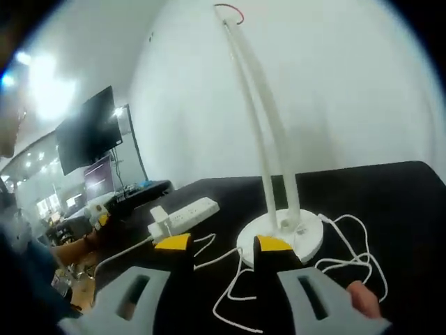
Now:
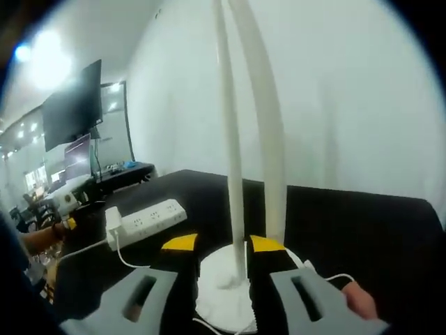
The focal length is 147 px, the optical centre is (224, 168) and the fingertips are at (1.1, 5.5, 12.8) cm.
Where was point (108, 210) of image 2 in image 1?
[153, 209]
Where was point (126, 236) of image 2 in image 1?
[171, 230]
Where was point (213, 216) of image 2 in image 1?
[241, 206]
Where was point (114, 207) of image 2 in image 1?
[158, 206]
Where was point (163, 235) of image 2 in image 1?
[202, 224]
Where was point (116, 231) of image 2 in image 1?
[165, 222]
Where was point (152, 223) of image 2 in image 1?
[191, 217]
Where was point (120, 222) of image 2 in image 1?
[167, 216]
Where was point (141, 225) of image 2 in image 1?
[182, 220]
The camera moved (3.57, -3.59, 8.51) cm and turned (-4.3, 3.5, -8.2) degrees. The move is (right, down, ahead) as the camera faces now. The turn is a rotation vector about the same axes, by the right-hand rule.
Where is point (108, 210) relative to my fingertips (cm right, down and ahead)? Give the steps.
Same point in image 1: (153, 209)
Lens distortion: too large to triangulate
Depth ≈ 21.9 cm
Right of the camera ≈ -23.3 cm
Down from the camera ≈ 8.4 cm
Offset = (right, down, depth) - fingertips = (-23.3, 8.4, 21.9) - (1.1, 5.5, 12.8) = (-24.4, 2.9, 9.1) cm
Between the fingers? no
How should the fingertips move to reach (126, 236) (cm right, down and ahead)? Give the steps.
Same point in image 1: (171, 230)
Lens distortion: too large to triangulate
Depth ≈ 22.7 cm
Right of the camera ≈ -19.9 cm
Down from the camera ≈ 13.9 cm
Offset = (right, down, depth) - fingertips = (-19.9, 13.9, 22.7) - (1.1, 5.5, 12.8) = (-21.0, 8.4, 9.9) cm
Between the fingers? no
